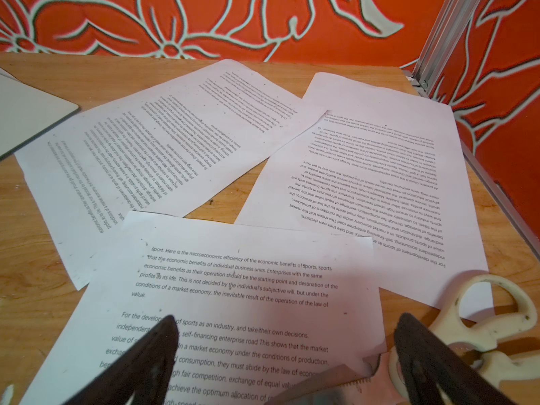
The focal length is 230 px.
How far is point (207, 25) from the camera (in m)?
0.38
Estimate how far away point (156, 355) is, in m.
0.08
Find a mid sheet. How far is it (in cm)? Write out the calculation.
Location: (157, 149)
Edges: (46, 222), (259, 74)
Size in pixels = sqrt((259 - 46)**2 + (222 - 74)**2) = 259 px
True size ~ 30.4 cm
Distance = focal length * true size / size in pixels = 230 * 30.4 / 259 = 27.0 cm
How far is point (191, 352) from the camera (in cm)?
14.2
